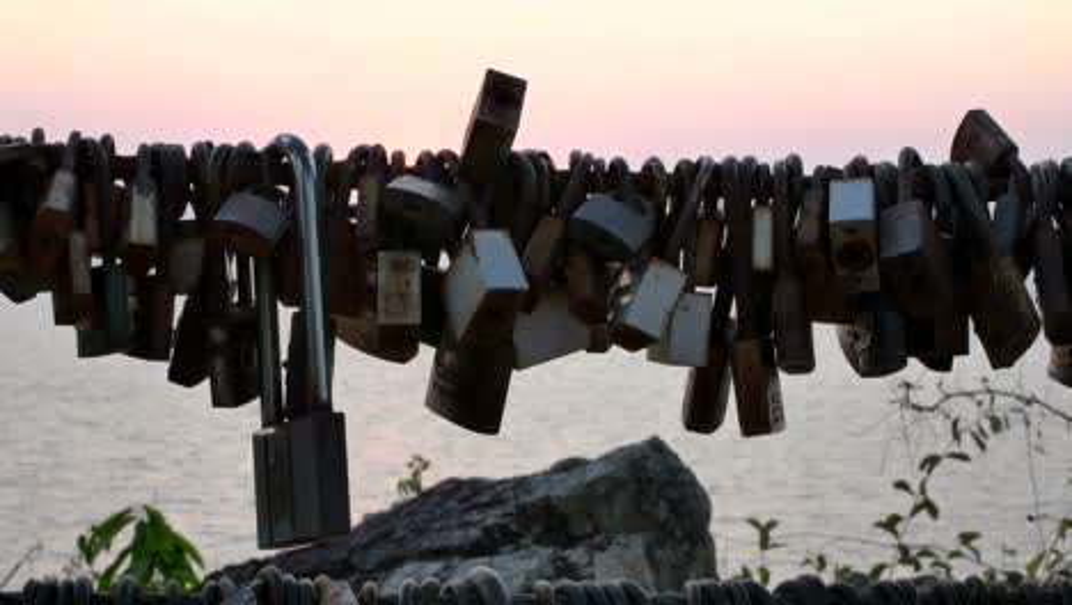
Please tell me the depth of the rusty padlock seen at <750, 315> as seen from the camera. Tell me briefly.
Around 46.6 in.
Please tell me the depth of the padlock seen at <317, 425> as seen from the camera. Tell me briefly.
Around 41.6 in.
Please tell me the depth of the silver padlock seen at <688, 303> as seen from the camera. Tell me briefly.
Around 46.2 in.
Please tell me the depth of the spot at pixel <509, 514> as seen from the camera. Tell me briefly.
Around 62.6 in.
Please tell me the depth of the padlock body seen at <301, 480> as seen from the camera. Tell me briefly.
Around 41.2 in.
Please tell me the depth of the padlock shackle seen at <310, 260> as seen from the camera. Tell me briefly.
Around 42.5 in.
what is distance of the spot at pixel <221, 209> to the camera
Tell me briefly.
Looks like 44.1 in.
